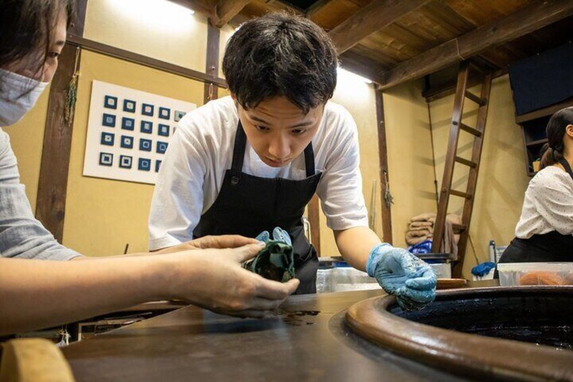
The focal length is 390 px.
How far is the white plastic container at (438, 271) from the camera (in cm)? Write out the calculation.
Opposite edges: (429, 264), (451, 264)
Real span ≈ 20.7 cm
Span in pixels = 451 - 429 = 22 px
Distance from the camera = focal length · real span / span in pixels = 390 · 20.7 / 22 = 367.0 cm
